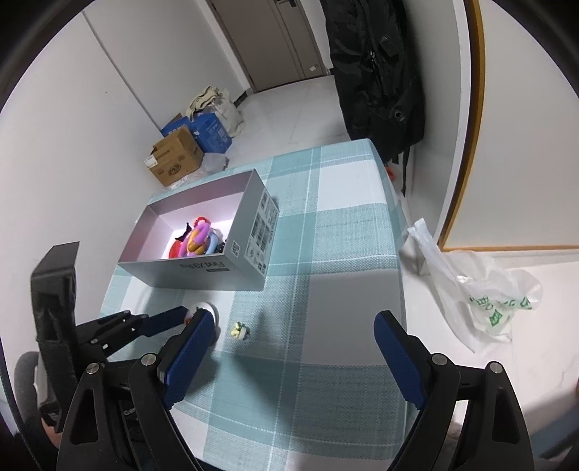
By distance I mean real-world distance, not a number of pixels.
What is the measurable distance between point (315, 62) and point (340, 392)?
2.549 metres

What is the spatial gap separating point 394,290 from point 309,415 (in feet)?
0.369

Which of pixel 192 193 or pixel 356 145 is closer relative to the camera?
pixel 192 193

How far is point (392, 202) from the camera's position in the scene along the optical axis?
0.225m

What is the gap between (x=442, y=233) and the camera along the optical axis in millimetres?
394

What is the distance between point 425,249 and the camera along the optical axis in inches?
14.50

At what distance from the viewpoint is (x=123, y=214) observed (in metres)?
0.903

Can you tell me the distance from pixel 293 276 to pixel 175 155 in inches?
43.68

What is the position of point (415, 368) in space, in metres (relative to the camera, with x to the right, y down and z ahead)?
(0.042, 0.041, 0.062)

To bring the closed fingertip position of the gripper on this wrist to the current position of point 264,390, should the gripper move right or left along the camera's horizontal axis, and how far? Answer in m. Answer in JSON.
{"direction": "left", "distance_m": 0.025}

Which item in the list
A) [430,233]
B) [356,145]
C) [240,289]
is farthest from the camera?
[430,233]

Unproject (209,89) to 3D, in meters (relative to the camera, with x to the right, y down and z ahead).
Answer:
(-0.557, -1.043, 1.087)

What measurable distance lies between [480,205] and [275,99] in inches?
77.48

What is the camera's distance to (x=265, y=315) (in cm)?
18.3

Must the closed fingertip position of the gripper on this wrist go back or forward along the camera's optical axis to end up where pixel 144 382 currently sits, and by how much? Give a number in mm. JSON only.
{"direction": "back", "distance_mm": 77}

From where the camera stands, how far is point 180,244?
26.6 centimetres

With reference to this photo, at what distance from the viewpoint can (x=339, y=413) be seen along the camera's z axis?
0.399 ft

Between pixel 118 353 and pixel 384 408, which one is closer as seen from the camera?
pixel 384 408

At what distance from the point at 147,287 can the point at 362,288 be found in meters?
0.274

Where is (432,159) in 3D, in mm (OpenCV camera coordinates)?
(271, -179, 352)

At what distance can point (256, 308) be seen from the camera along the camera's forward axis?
190 mm

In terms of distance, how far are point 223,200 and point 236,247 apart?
10.0cm

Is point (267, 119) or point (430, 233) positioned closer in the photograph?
point (430, 233)

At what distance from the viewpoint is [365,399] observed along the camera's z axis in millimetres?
121

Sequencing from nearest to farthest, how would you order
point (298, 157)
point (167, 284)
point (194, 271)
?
point (194, 271)
point (167, 284)
point (298, 157)

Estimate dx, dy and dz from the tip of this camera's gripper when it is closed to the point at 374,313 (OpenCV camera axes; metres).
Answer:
(0.058, 0.010, 0.025)

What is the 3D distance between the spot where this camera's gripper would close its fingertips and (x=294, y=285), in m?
0.062
